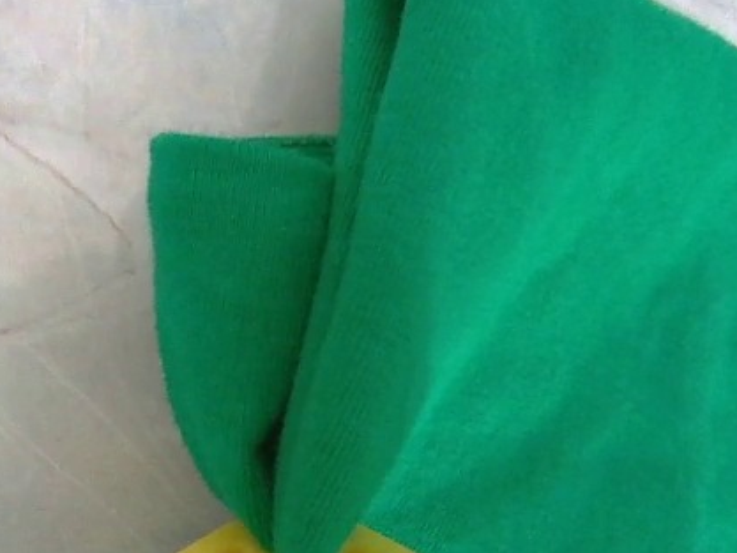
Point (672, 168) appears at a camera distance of 0.144 metres.
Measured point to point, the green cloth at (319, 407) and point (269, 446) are 0.012 metres apart.
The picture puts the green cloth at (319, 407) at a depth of 0.082 metres.
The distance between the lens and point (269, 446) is 0.090 metres.
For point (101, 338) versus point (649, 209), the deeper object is point (649, 209).
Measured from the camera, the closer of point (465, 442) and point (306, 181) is point (306, 181).
